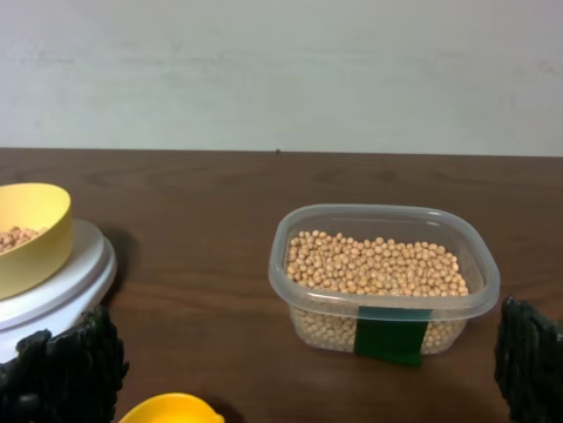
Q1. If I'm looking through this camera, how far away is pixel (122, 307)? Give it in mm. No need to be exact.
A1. 340mm

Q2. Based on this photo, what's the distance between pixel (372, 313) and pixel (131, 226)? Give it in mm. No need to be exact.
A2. 318mm

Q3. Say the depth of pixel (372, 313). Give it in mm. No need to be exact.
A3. 235mm

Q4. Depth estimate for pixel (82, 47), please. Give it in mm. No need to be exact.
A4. 558mm

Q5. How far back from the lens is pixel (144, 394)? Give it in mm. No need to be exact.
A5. 268mm

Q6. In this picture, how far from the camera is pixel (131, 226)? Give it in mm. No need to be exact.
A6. 449mm

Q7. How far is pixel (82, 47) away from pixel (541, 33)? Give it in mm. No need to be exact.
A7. 640mm

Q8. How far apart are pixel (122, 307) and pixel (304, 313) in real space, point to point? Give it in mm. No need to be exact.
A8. 175mm

